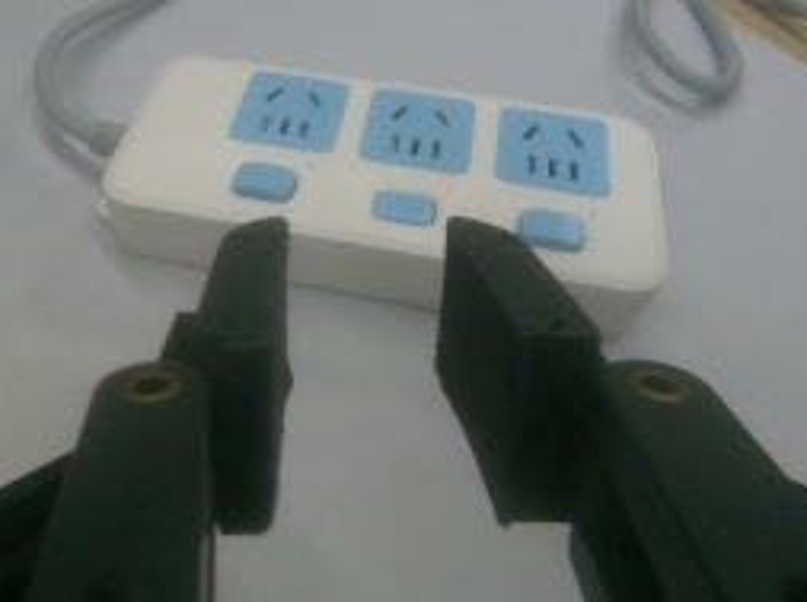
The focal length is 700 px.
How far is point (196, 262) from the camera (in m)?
0.225
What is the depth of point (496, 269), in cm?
8.7
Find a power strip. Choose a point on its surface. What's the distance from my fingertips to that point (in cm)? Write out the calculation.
Where the fingertips would meet: at (359, 269), depth ≈ 11.2 cm
Power strip: at (355, 157), depth ≈ 21.6 cm
Ahead = object depth − fingertip depth = 21.6 − 11.2 = 10.4 cm
Right of the fingertips ≈ 0.7 cm
Down from the fingertips ≈ -2.9 cm
Distance = √(ahead² + right² + down²) = √(10.4² + 0.7² + (-2.9)²) = 10.8 cm
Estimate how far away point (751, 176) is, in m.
0.251
